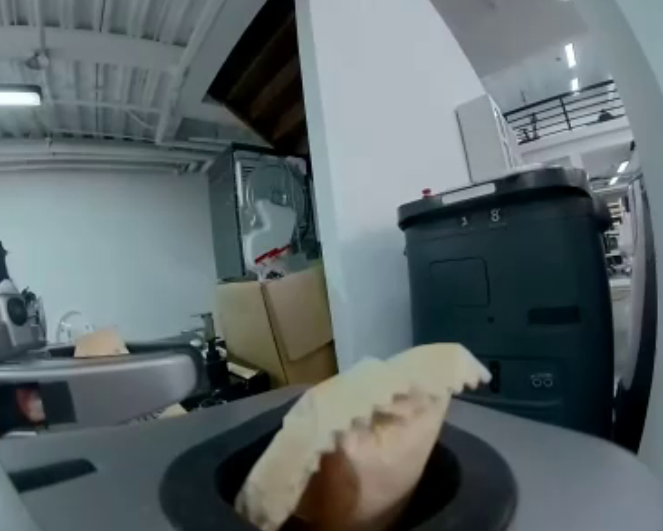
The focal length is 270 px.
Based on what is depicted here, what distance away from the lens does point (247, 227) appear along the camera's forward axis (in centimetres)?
158.6

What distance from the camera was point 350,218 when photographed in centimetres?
89.0

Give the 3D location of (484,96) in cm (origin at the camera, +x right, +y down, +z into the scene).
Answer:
(107.0, -117.6, 155.1)

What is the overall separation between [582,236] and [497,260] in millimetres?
204

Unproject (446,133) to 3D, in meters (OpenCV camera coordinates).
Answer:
(0.730, -0.839, 1.538)

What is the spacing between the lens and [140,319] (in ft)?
8.626

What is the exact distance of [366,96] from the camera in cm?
101.5

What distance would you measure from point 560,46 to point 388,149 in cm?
544.3

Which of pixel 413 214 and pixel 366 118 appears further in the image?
pixel 366 118

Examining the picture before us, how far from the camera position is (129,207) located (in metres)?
2.643

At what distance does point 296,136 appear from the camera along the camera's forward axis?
236.5 cm

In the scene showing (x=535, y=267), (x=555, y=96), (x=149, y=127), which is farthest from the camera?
(x=555, y=96)

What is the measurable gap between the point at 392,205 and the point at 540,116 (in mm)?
5647

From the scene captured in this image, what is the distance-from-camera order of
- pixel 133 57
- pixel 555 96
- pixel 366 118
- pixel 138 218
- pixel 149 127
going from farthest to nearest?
pixel 555 96
pixel 138 218
pixel 149 127
pixel 133 57
pixel 366 118

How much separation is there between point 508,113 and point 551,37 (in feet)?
5.745

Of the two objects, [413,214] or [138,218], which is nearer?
[413,214]

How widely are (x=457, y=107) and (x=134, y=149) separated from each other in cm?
314.6

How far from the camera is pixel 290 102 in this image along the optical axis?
6.642ft

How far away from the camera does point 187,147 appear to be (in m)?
2.618

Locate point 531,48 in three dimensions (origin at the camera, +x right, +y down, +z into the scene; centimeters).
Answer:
(358.2, -388.1, 333.1)

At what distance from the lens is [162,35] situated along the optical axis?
4.584 feet

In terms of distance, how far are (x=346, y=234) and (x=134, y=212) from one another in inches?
115.19

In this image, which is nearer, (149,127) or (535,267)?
(535,267)
